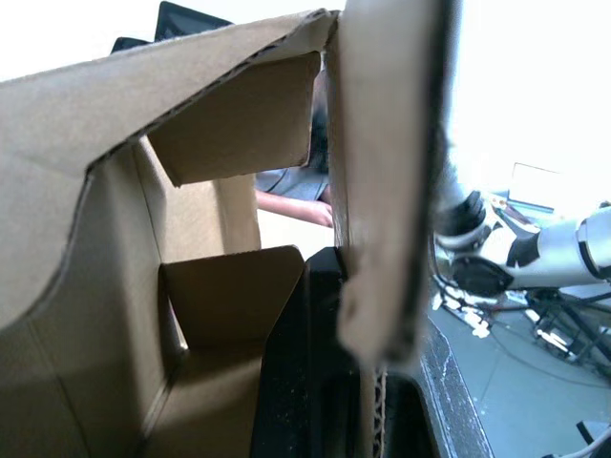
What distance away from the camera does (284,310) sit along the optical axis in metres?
0.076

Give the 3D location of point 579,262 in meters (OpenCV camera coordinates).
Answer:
(0.239, 0.029, 0.321)

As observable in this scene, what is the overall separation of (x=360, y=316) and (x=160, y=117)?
4.5cm

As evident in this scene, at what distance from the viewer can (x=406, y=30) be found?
4.9 cm

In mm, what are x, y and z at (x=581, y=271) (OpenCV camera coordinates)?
(242, 37, 321)

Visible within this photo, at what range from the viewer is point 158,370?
14.8 centimetres

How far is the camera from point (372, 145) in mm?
61

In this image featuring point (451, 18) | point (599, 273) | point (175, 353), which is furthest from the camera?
point (599, 273)

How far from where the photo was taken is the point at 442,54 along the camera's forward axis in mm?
43

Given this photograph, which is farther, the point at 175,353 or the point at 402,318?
the point at 175,353

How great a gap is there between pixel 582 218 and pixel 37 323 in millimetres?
395

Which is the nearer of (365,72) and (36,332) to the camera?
(365,72)

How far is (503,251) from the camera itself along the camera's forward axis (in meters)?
0.366

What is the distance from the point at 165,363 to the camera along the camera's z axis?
15.6cm

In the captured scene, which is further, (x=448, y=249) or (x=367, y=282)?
(x=448, y=249)

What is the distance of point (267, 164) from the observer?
0.521 feet

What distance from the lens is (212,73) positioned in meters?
0.055

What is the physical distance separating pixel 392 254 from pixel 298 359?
0.026m

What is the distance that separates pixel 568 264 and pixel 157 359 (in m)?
0.344

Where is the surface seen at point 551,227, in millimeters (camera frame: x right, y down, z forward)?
(233, -2, 348)

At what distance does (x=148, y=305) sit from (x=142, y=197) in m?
0.043

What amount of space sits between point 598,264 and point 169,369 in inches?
13.40

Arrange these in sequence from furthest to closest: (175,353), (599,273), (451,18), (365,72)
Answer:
(599,273), (175,353), (365,72), (451,18)
